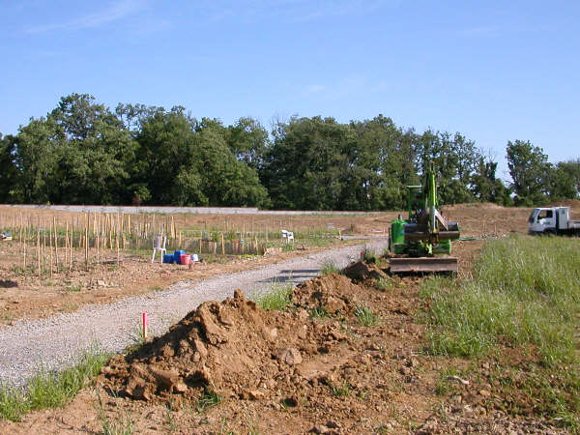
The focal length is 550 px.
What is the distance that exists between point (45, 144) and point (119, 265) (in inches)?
1871

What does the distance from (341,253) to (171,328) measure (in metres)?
16.2

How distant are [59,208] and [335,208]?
31.5 m

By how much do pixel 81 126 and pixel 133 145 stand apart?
7.80 m

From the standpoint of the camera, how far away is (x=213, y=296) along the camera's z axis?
488 inches

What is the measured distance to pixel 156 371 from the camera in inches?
233

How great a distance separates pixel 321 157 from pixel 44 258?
54049 millimetres

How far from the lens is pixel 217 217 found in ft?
170

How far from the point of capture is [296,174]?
71312mm

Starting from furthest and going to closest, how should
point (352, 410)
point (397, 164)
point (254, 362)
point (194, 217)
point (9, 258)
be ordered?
point (397, 164) → point (194, 217) → point (9, 258) → point (254, 362) → point (352, 410)

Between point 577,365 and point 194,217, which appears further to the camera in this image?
point 194,217

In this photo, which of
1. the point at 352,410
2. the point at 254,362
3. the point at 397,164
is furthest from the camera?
the point at 397,164

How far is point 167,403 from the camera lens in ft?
18.5

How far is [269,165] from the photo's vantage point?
7469 cm

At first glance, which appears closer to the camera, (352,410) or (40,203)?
(352,410)

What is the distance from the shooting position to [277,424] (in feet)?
17.1

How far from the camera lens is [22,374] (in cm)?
685

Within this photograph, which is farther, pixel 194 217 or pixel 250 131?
pixel 250 131

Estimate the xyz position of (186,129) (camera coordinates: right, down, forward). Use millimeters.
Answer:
(-12148, -10340, 64688)

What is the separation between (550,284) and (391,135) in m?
66.5

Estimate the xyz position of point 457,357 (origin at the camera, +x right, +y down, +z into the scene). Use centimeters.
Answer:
(211, 176, 695)

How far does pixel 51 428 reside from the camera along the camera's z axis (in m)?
4.97

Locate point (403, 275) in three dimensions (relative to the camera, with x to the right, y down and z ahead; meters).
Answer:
(2.61, 1.34, 12.70)
